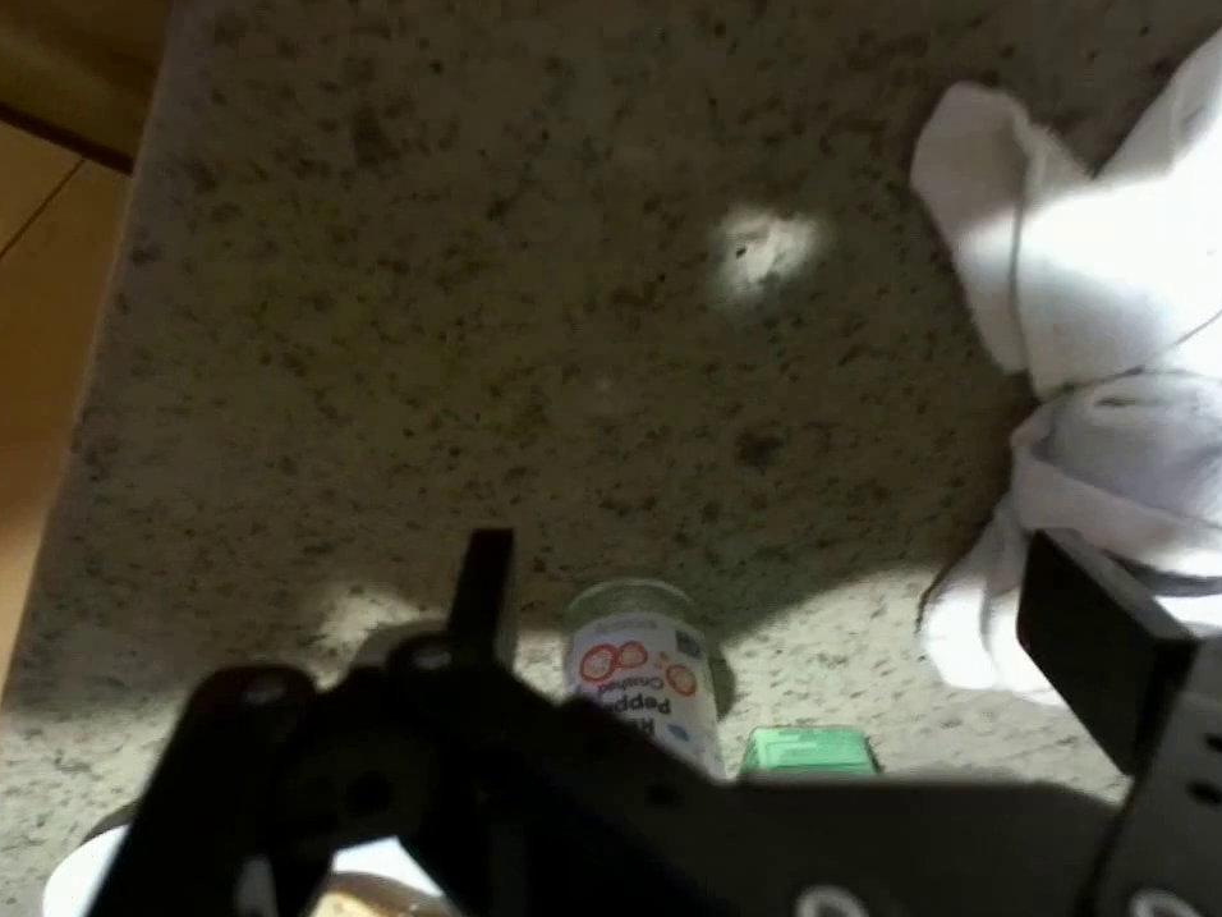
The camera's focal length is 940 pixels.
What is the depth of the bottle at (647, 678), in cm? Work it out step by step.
True size ≈ 4.4 cm
Edges: (565, 683), (713, 674)
Apparent size = √((713 − 565)² + (683 − 674)²) = 148 px
Distance from the camera = focal length × true size / apparent size = 940 × 4.4 / 148 = 27.9 cm
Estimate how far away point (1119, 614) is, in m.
0.129
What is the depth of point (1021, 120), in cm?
19.9
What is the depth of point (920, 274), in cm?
23.2
